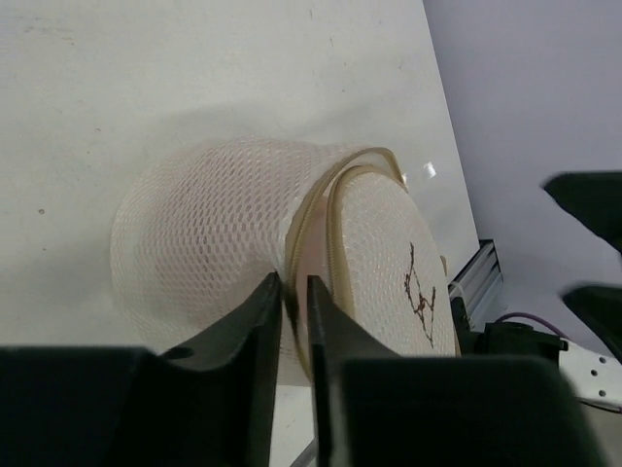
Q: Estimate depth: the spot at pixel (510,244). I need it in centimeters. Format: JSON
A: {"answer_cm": 70.6}
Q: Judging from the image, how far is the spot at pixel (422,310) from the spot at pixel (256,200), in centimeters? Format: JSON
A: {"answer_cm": 10.5}
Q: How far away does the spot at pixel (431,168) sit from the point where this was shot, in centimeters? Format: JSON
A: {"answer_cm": 58.0}
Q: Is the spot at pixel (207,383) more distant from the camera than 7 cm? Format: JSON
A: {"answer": false}
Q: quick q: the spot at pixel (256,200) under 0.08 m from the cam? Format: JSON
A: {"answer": false}
